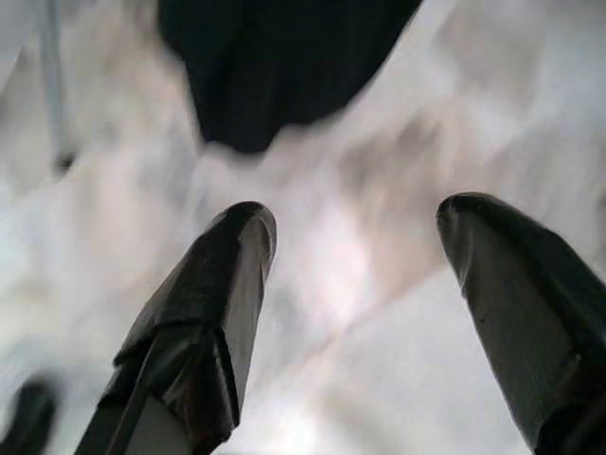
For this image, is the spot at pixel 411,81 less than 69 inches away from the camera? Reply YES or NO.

YES.

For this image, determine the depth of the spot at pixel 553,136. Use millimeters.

Roughly 900 millimeters.

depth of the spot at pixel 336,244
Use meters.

Close to 0.767 meters.

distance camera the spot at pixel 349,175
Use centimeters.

It's roughly 82.2 centimeters from the lens.

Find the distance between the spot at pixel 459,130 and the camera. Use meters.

0.876 meters from the camera.

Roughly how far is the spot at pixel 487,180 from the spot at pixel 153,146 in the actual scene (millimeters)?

That's roughly 726 millimeters.

